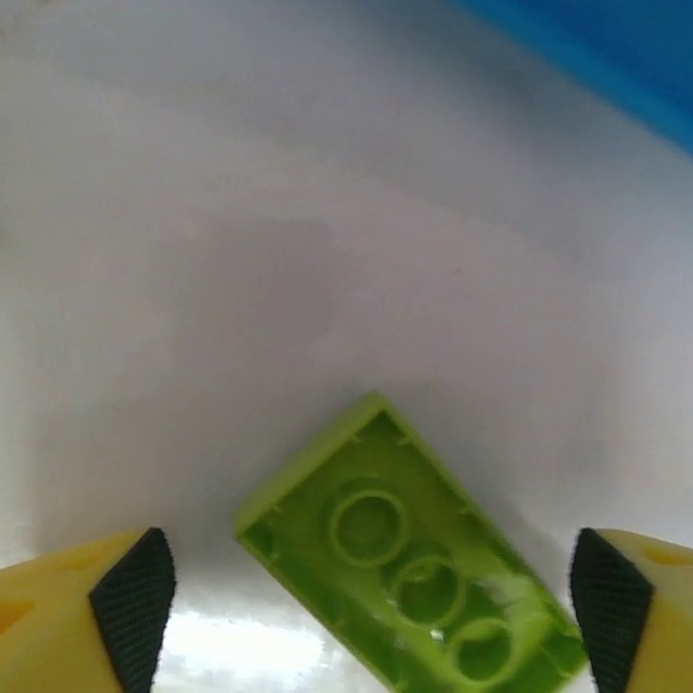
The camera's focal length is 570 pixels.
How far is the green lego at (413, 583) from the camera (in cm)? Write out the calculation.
Actual size ≈ 3.1 cm
Opposite edges: (344, 644), (487, 520)
Size in pixels = √((487 − 344)² + (644 − 520)²) = 189 px
Distance from the camera = focal length × actual size / size in pixels = 570 × 3.1 / 189 = 9.3 cm
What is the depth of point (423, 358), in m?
0.10
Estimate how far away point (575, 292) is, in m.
0.11
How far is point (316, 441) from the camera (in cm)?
9.6
